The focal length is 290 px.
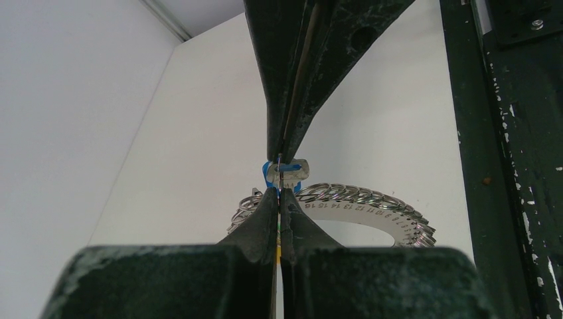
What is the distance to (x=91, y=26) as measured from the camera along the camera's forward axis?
66.7cm

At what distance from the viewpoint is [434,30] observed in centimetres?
38.9

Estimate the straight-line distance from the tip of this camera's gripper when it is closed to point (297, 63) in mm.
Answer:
73

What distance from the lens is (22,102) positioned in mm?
543

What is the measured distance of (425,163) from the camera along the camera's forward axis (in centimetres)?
31.4

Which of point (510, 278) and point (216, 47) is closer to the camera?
point (510, 278)

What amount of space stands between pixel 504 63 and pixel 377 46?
6.67 inches

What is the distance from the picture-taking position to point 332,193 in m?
0.162

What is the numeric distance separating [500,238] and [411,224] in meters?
0.143

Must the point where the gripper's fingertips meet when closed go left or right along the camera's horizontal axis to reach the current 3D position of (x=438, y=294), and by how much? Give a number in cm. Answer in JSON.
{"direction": "right", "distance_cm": 1.9}

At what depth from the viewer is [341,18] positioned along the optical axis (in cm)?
8.3

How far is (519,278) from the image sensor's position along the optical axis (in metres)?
0.236

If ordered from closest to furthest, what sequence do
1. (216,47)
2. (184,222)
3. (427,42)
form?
(427,42) < (184,222) < (216,47)

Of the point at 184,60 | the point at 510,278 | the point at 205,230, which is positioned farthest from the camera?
the point at 184,60

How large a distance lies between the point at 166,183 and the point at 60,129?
0.857ft

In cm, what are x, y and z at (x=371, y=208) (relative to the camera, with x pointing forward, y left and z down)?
(16.5, -5.1, 2.7)

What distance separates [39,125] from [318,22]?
2.253 ft

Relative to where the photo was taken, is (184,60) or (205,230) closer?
(205,230)

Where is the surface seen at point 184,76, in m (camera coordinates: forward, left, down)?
(0.737, 0.257, -0.221)

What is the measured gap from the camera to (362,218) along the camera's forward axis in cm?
17.0

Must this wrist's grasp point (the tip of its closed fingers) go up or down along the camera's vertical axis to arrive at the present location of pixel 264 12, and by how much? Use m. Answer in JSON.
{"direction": "up", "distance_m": 0.061}

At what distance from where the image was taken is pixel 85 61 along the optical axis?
64.7 centimetres

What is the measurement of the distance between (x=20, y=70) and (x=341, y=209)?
2.273 ft

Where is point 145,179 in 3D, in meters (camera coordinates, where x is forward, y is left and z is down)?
(0.606, 0.293, 0.037)

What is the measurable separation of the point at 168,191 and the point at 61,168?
246mm

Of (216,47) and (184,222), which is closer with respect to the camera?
(184,222)

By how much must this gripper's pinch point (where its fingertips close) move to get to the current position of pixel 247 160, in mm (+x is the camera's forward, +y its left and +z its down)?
(317, 56, -19)
